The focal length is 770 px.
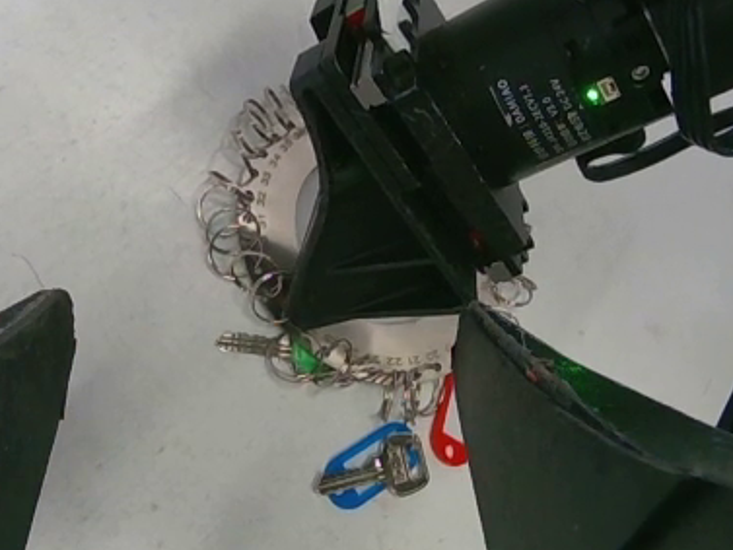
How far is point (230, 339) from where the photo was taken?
0.312 metres

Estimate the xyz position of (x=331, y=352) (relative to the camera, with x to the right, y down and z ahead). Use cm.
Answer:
(-1.5, 3.3, 32.7)

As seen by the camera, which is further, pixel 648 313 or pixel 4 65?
pixel 648 313

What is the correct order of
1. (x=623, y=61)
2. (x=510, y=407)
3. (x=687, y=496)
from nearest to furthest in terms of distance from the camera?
(x=687, y=496) < (x=510, y=407) < (x=623, y=61)

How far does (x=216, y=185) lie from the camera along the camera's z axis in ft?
1.080

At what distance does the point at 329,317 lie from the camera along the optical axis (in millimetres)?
297

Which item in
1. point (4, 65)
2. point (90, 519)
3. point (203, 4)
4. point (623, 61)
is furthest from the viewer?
point (203, 4)

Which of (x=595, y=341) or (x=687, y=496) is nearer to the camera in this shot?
(x=687, y=496)

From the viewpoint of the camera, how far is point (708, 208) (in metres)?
0.493

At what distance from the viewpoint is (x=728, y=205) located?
50.4 cm

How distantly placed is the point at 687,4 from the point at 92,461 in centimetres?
23.7

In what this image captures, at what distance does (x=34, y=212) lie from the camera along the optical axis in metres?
0.287

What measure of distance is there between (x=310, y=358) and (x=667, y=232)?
0.832 feet

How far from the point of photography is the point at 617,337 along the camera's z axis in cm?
42.1

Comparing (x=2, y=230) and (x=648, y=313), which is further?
(x=648, y=313)

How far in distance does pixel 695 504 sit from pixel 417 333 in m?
0.286

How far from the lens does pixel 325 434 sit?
322 mm

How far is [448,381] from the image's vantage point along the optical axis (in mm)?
358

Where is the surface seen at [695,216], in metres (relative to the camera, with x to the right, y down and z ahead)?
(0.198, -0.036, 0.484)

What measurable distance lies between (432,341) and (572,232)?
4.82 inches

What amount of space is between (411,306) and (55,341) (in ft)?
0.529

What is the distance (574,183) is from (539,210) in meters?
0.036

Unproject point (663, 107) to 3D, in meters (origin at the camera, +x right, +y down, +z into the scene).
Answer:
(0.081, -0.046, 0.214)
